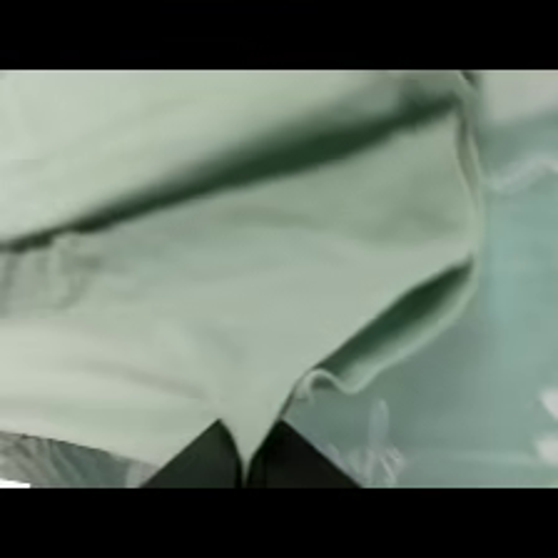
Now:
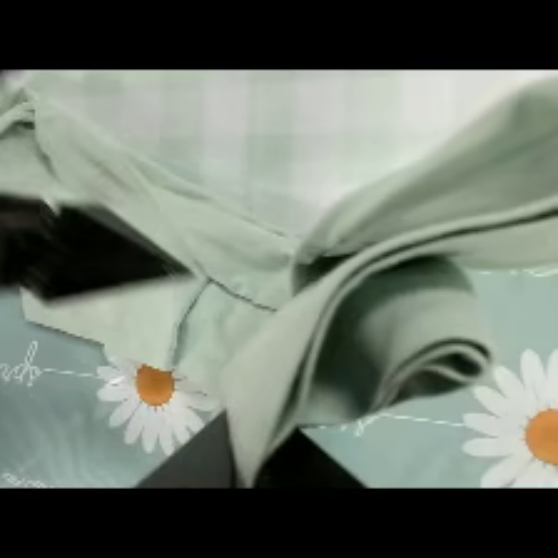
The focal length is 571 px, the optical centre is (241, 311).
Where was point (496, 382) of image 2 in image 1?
out of view
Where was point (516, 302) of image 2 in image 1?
out of view
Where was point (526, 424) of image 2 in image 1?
out of view
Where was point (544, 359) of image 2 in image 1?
out of view
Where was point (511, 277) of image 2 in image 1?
out of view
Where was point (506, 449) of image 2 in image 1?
out of view
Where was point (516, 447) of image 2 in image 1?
out of view
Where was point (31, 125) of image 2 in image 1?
out of view
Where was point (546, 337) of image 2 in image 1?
out of view
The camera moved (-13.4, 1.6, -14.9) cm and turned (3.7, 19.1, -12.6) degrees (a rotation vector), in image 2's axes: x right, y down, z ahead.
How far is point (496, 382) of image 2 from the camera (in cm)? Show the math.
In image 1: out of view, so can't triangulate
Depth ≈ 40.5 cm
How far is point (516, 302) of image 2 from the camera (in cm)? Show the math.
In image 1: out of view, so can't triangulate
Depth ≈ 39.9 cm
